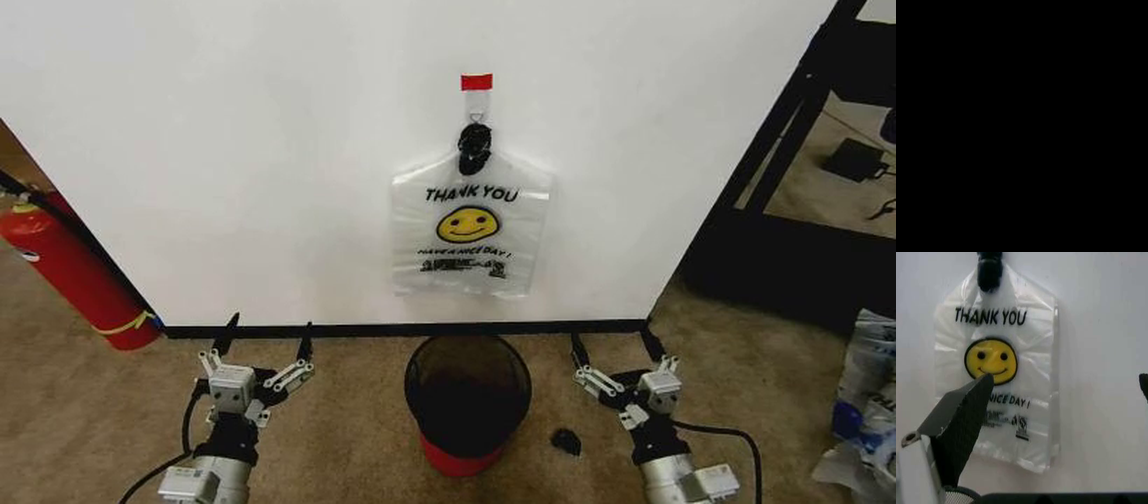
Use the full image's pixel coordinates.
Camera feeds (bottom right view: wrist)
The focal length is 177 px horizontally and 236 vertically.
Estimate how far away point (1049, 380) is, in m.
0.40
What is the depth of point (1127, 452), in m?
0.44
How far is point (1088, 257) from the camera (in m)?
0.38
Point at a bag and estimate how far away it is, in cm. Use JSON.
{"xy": [1000, 374], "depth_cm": 42.9}
